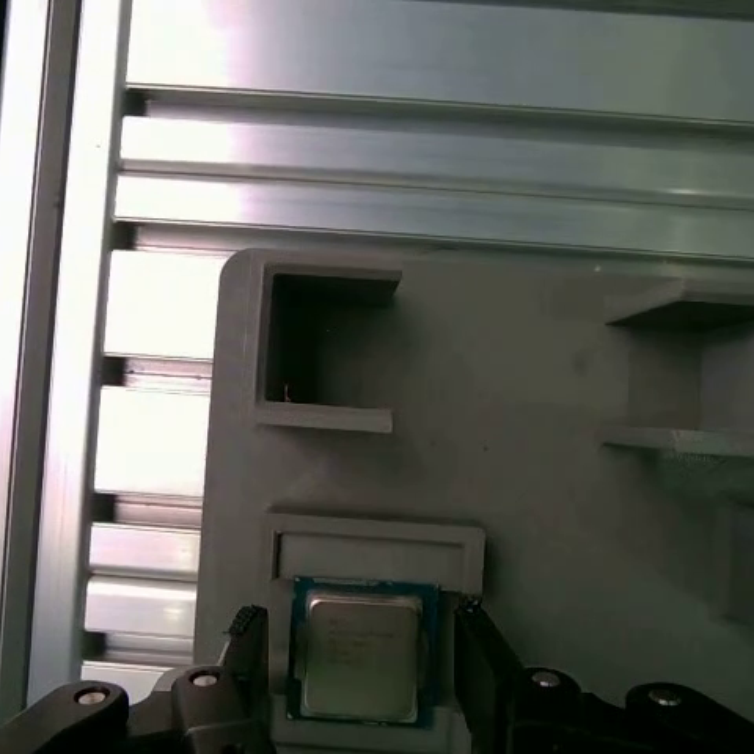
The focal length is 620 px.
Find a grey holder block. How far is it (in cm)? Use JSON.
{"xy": [726, 357], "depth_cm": 15.8}
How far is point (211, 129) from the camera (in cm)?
18.3
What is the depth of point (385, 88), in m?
0.181
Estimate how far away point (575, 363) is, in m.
0.171
